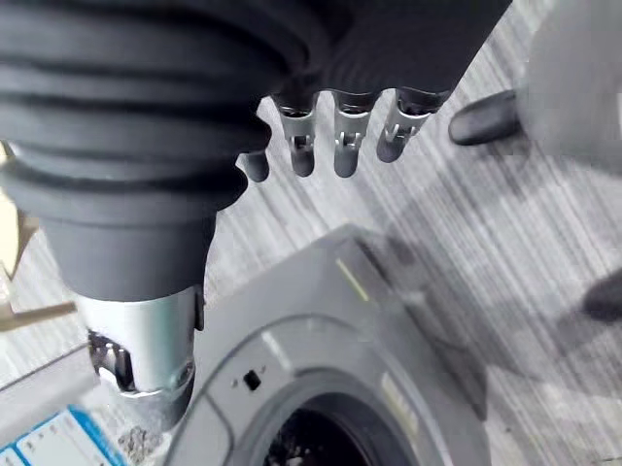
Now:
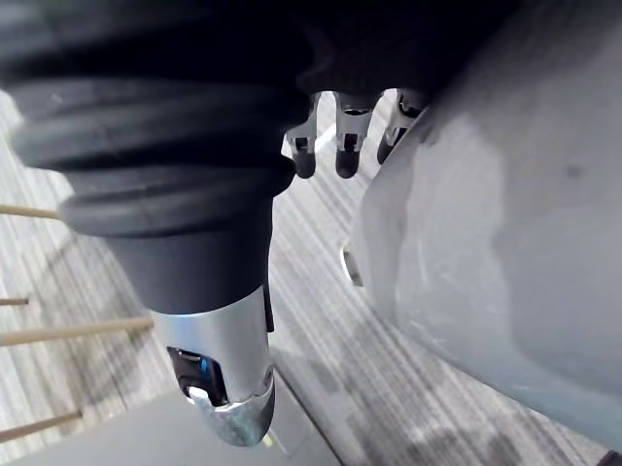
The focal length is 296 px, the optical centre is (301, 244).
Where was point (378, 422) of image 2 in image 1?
[449, 288]
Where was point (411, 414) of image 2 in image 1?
[483, 282]
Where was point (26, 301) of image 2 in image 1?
hidden
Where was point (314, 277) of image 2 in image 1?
[403, 156]
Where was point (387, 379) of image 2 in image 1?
[466, 253]
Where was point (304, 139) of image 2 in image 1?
on the gripper
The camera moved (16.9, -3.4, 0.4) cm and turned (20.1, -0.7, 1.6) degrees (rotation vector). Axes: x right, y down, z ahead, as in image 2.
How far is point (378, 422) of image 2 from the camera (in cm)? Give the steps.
Same point in image 1: (449, 288)
Lens distortion: small
Corrected for the turn = (449, 288) rotated by (-20.1, 0.7, -1.6) degrees = (475, 401)
Shift in x = 475 - 378 = 97 px
Pixels from centre = 475 - 301 = 174 px
Depth = (focal length * move right - pixels from centre * move ahead) / shift = (296 * 16.9 - 174 * 0.4) / 97 = (5002.4 - 69.6) / 97 = 4932.8 / 97 = 50.9 cm
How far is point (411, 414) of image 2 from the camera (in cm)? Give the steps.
Same point in image 1: (483, 282)
Lens distortion: small
Corrected for the turn = (483, 282) rotated by (-20.1, 0.7, -1.6) degrees = (512, 392)
Shift in x = 512 - 411 = 101 px
Pixels from centre = 512 - 301 = 211 px
Depth = (focal length * move right - pixels from centre * move ahead) / shift = (296 * 16.9 - 211 * 0.4) / 101 = (5002.4 - 84.4) / 101 = 4918 / 101 = 48.7 cm
